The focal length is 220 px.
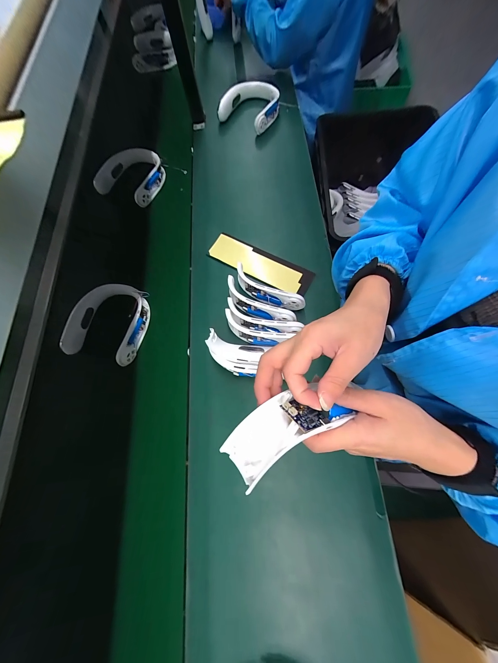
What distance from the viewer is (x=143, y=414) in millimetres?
852

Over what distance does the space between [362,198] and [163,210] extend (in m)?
0.913

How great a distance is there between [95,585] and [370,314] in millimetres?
849

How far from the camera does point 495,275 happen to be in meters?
0.156

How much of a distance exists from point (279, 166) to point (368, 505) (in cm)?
122.9

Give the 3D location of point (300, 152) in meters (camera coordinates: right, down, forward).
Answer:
(0.231, -0.809, 1.014)

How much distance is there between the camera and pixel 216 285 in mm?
637

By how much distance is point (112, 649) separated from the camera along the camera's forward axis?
467mm

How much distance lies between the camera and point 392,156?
101.6cm

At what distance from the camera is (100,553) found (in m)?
0.580

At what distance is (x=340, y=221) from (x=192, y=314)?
90.8 centimetres

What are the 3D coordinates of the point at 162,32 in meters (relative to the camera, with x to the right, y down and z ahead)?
(-0.367, -1.275, 0.958)

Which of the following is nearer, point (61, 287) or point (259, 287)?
point (259, 287)

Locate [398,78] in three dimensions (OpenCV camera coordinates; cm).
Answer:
(104.0, -176.1, 156.3)

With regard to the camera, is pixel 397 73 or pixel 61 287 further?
pixel 397 73

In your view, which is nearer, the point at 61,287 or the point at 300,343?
the point at 300,343

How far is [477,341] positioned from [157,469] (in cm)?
87.6

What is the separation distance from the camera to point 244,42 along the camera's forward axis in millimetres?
1015

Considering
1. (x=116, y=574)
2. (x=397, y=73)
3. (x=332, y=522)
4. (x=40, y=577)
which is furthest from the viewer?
(x=397, y=73)

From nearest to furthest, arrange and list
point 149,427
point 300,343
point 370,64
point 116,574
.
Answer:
point 300,343 → point 116,574 → point 149,427 → point 370,64

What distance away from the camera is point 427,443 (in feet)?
0.631

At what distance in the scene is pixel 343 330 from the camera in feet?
0.628

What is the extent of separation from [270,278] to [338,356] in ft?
1.500
